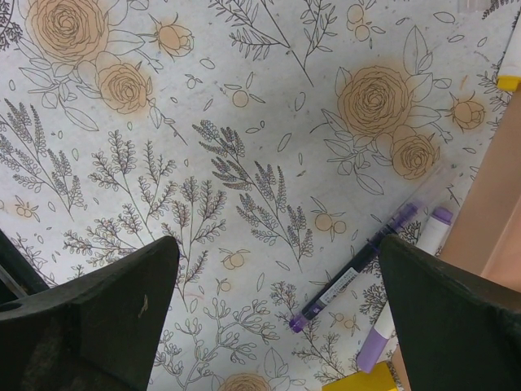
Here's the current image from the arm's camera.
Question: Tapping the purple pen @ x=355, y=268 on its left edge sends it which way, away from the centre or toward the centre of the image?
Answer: away from the centre

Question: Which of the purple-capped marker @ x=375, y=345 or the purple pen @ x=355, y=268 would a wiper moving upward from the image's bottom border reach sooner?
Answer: the purple-capped marker

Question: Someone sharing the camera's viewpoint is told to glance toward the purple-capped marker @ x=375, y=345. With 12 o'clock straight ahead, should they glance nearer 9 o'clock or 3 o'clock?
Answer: 3 o'clock

